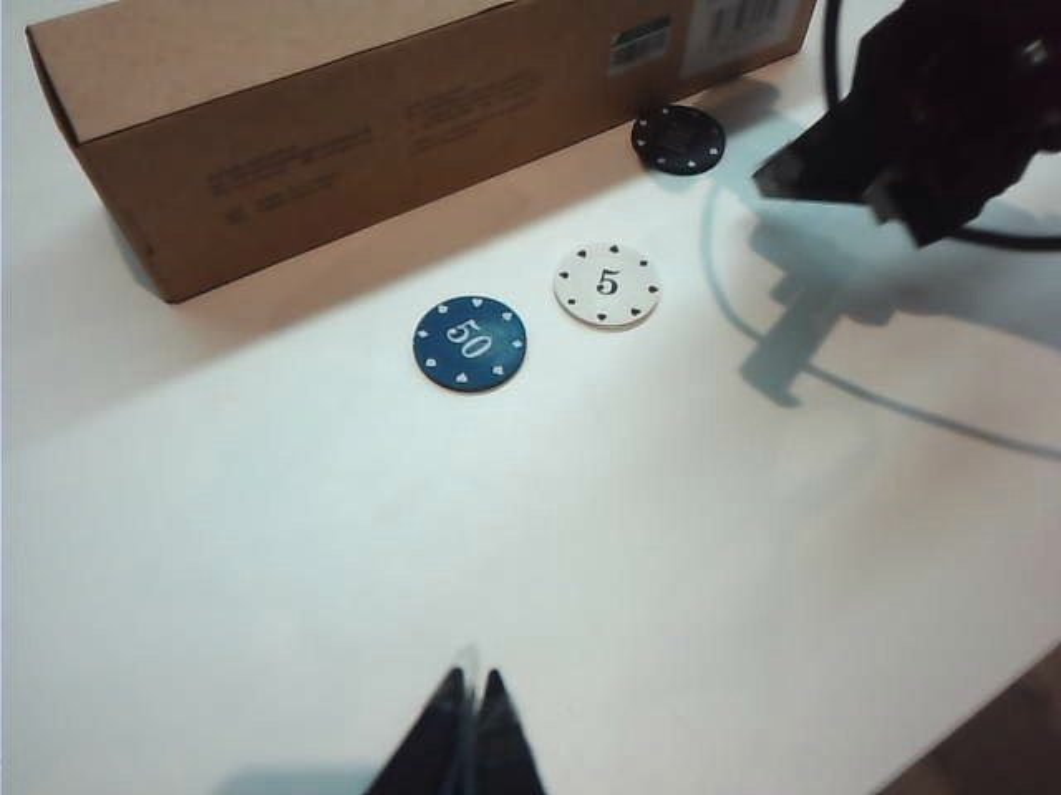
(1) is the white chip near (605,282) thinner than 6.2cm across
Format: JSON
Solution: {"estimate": true}
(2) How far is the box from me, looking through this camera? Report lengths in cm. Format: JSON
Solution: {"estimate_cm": 22.7}
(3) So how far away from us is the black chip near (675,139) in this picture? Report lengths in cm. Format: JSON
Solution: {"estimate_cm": 30.9}
